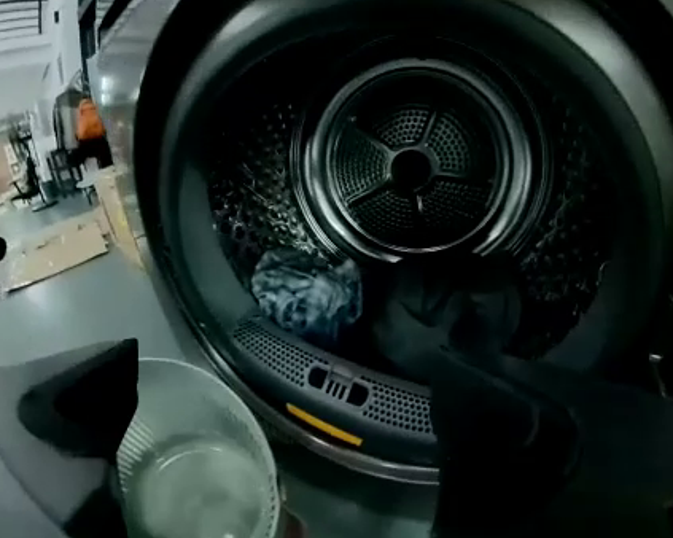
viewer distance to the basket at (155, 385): 315 millimeters
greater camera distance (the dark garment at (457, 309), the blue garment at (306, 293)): the blue garment
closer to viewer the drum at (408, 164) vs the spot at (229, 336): the spot at (229, 336)
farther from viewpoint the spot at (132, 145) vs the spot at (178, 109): the spot at (132, 145)
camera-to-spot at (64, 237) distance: 1032 millimeters
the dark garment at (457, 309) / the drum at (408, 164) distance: 336 millimeters
